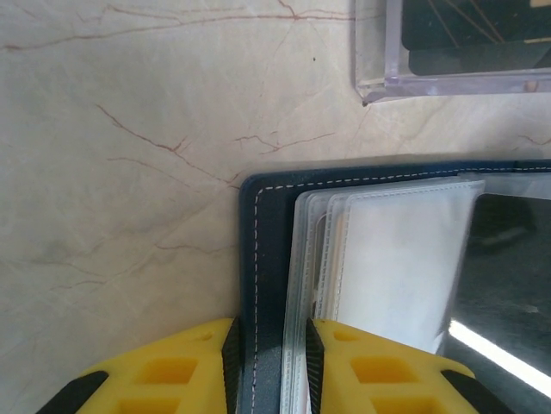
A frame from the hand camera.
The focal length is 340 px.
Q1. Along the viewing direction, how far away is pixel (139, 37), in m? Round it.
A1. 0.06 metres

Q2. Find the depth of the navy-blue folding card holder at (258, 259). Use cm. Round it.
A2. 8 centimetres

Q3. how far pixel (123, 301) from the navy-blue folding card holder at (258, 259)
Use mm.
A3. 33 millimetres

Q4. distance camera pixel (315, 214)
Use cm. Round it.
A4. 8 centimetres

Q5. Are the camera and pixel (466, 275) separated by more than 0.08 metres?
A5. yes

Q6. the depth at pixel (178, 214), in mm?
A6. 76 millimetres

